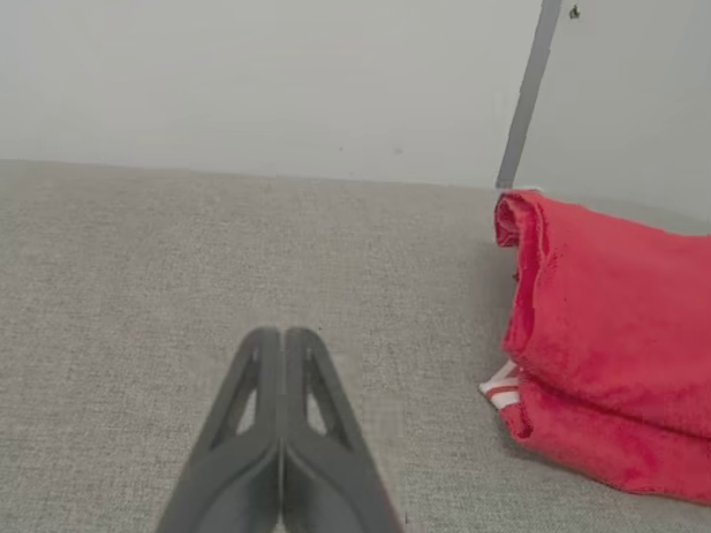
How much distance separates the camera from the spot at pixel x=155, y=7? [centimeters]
~53.8 cm

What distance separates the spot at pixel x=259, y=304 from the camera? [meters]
~0.301 m

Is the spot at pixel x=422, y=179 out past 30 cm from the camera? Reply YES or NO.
YES

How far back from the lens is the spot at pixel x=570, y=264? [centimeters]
~28.8 cm

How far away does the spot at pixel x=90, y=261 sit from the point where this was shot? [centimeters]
~31.4 cm

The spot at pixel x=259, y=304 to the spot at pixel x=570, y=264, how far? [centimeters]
~13.4 cm

